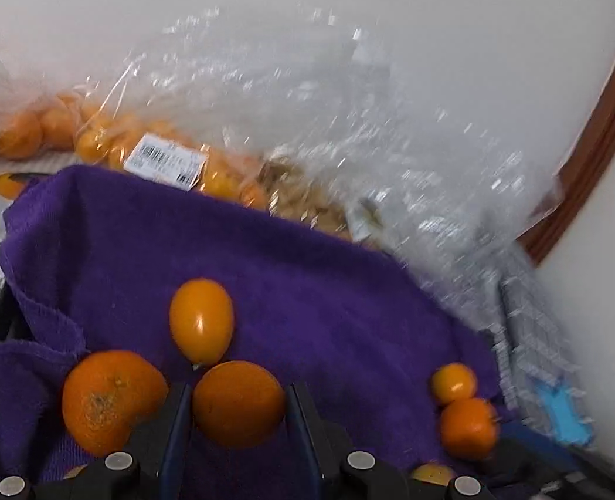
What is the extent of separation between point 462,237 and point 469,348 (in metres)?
0.112

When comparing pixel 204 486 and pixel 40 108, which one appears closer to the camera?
pixel 204 486

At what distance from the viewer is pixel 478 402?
204 millimetres

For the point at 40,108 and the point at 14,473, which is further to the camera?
the point at 40,108

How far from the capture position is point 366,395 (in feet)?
0.677

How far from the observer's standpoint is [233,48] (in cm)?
28.4

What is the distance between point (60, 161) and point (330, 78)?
0.261 meters

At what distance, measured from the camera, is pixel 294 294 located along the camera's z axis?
245 mm

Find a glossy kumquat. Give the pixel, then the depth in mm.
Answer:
(201, 321), 154 mm

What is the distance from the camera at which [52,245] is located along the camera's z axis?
138 millimetres

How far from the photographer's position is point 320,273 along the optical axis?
270mm

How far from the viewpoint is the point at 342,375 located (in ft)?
0.690

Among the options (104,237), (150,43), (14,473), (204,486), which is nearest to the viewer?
(14,473)

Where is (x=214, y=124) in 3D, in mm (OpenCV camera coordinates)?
(-77, -113, 297)

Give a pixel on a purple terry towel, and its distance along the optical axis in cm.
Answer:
(303,293), 25.1 cm

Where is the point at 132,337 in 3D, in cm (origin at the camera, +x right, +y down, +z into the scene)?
(-8.2, 4.0, 15.2)

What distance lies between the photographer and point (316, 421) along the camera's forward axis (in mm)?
92

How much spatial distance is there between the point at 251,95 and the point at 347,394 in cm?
26.1

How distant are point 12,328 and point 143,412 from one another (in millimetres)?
61
